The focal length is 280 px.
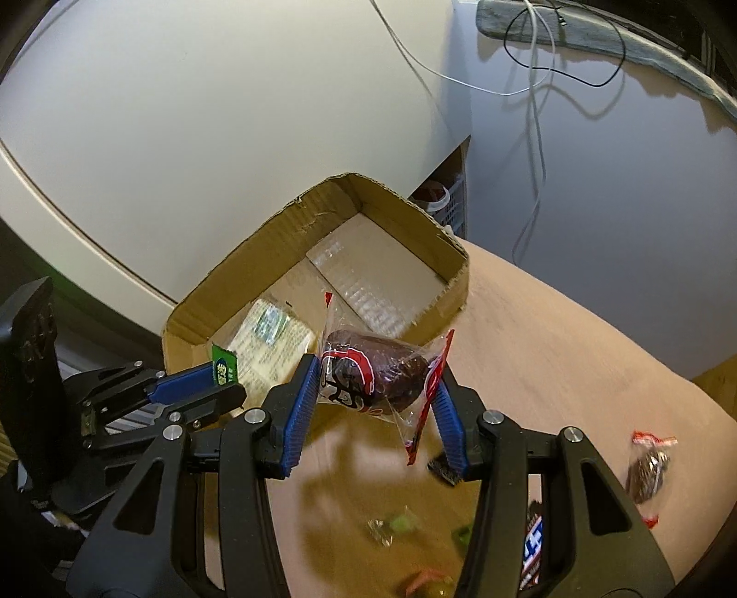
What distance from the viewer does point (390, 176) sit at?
1.423 ft

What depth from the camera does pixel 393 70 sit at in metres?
0.309

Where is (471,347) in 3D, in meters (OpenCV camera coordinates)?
(0.081, 0.045, 0.213)

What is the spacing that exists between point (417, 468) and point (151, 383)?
19.5 cm

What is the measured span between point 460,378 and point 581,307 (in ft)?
0.438

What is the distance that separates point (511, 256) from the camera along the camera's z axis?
0.776m

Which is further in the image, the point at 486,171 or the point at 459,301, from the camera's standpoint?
the point at 486,171

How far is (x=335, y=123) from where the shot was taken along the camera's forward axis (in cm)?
30.3

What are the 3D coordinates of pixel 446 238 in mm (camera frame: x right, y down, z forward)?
(54, -37, 195)

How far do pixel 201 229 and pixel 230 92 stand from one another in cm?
14.0

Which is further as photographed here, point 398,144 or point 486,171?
point 486,171

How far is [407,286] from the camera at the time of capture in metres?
0.250

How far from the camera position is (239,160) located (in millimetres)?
242

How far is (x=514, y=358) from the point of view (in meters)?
0.197

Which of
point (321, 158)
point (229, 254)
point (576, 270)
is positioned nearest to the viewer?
point (229, 254)

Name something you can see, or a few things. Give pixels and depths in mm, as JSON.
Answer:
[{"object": "box", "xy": [258, 258], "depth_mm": 271}, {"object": "green candy", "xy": [225, 368], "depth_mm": 157}, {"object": "packet", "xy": [373, 373], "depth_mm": 98}]

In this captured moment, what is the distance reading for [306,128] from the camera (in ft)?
0.915

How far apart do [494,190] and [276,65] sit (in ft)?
1.942
